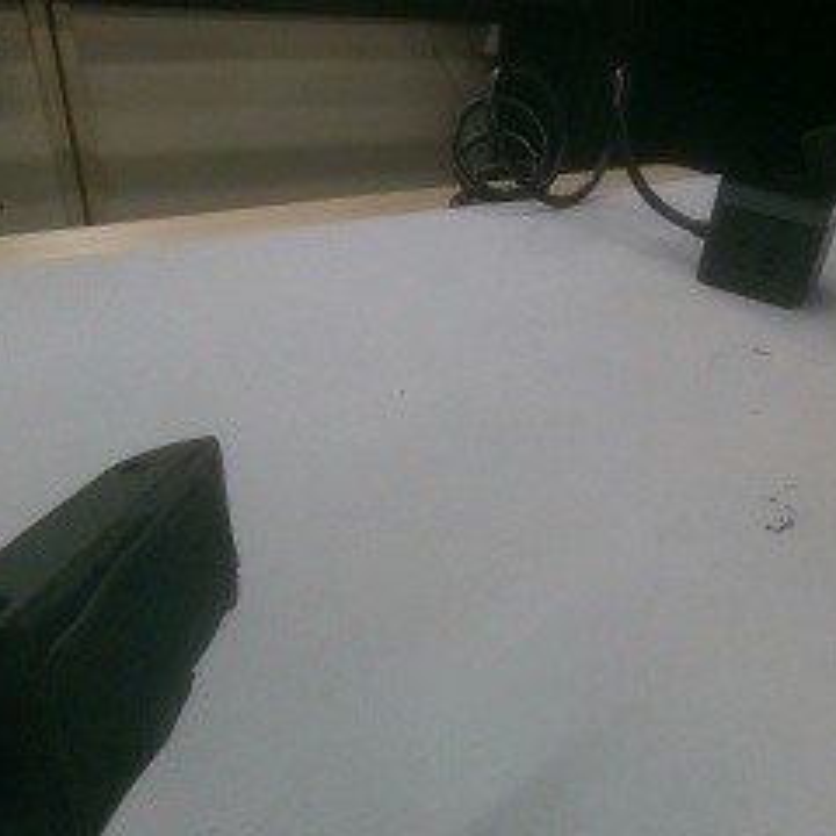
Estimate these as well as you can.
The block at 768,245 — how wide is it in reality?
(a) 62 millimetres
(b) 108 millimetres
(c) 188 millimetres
(a)
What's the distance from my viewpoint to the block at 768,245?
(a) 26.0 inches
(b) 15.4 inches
(b)
